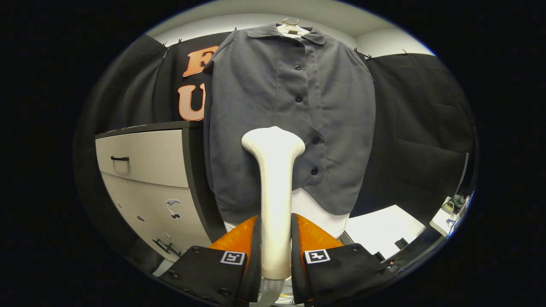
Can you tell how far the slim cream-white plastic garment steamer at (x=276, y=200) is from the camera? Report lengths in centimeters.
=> 13.9 cm
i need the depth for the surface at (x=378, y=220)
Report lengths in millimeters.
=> 648 mm
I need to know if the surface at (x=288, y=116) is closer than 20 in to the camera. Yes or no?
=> Yes
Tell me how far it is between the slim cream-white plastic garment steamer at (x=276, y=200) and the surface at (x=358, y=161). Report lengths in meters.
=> 0.273 m
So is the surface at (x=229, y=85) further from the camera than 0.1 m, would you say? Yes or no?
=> Yes
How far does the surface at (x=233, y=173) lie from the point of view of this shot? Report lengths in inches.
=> 10.2 in
